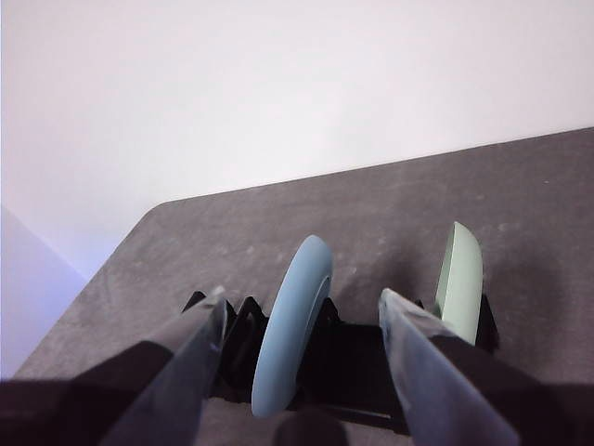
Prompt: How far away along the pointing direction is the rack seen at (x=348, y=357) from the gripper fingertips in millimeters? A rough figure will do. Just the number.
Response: 296

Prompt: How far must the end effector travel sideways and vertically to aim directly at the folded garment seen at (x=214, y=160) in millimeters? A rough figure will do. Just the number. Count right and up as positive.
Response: not in the image

